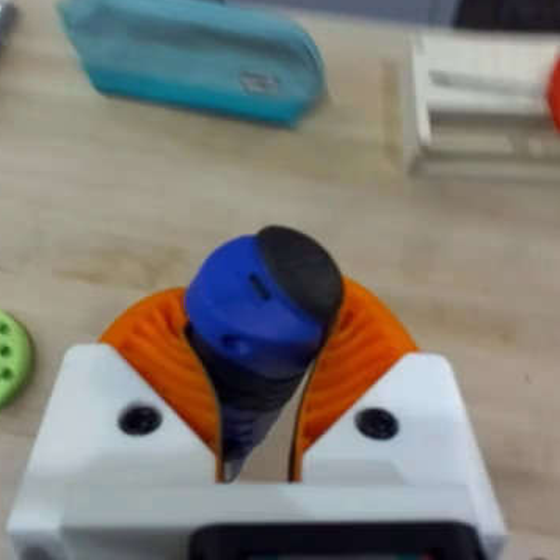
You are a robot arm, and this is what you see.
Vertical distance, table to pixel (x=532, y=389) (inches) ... 0
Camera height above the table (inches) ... 19
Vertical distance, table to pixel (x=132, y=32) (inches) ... 3
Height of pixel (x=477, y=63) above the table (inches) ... 2
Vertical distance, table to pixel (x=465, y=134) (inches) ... 2
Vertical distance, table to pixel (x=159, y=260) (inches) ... 0
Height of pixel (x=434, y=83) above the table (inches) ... 2
